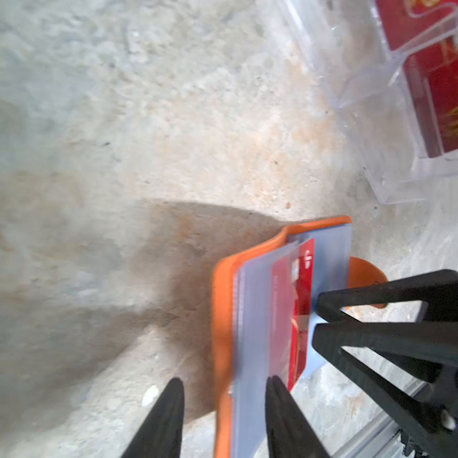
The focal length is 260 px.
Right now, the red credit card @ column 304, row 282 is 77 millimetres from the gripper tips.
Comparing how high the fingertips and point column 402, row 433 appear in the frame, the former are higher.
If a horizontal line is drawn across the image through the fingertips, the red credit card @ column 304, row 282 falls above it.
